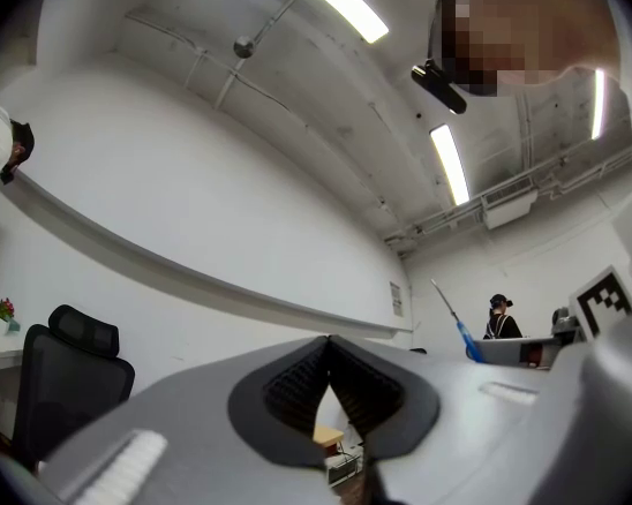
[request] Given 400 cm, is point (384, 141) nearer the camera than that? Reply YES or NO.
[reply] YES
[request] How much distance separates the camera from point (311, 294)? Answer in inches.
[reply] Roughly 56.0 in
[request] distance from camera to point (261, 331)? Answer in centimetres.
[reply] Roughly 118.4 cm
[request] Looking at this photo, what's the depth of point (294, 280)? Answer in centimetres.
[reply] Roughly 134.6 cm
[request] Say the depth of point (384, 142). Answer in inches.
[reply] Roughly 72.7 in
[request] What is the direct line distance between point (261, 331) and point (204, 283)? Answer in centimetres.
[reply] Roughly 52.6 cm
